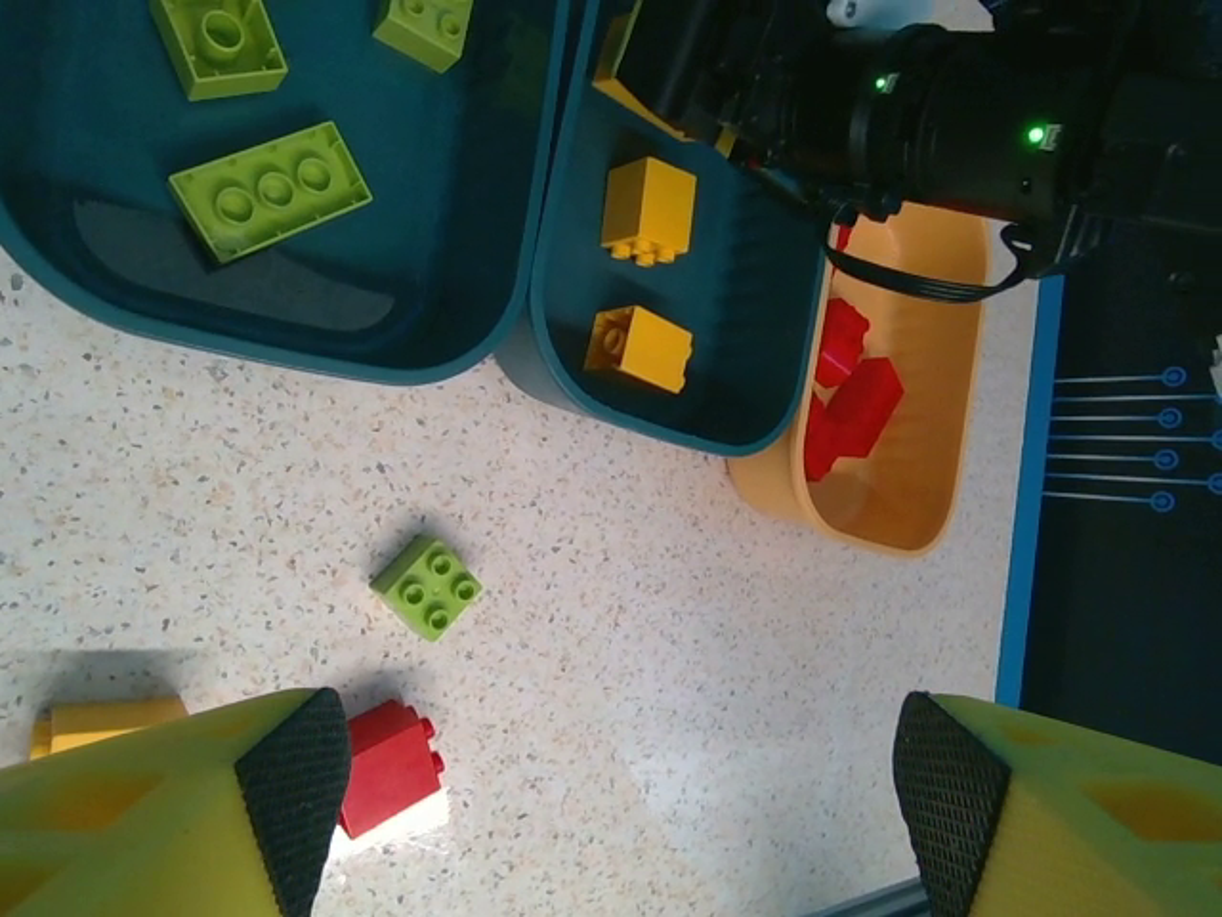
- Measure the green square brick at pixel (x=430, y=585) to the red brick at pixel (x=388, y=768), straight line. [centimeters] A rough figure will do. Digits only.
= 7
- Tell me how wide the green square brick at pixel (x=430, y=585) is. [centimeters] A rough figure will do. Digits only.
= 4
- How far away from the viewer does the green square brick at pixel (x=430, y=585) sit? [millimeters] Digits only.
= 308
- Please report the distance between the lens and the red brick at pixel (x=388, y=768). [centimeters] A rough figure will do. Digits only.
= 29
